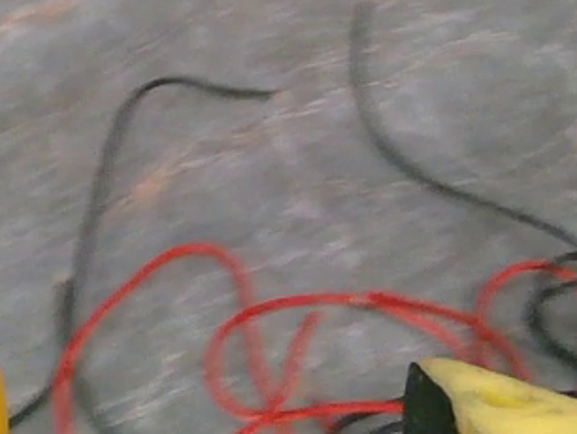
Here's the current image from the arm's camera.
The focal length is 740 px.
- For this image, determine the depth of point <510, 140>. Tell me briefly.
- The camera is separated from point <510, 140> by 35.0 cm.
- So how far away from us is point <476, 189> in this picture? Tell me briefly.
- Along the camera's viewing axis, point <476, 189> is 33.9 cm out.
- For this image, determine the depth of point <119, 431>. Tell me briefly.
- The camera sees point <119, 431> at a depth of 27.9 cm.
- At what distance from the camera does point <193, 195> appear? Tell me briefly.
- Point <193, 195> appears at a camera distance of 31.3 cm.
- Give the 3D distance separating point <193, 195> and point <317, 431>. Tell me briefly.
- Point <317, 431> lies at a distance from point <193, 195> of about 10.4 cm.
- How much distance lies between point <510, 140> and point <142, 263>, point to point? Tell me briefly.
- The vector from point <510, 140> to point <142, 263> has a length of 17.5 cm.
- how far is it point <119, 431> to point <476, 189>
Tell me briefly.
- The distance of point <119, 431> from point <476, 189> is about 18.1 cm.
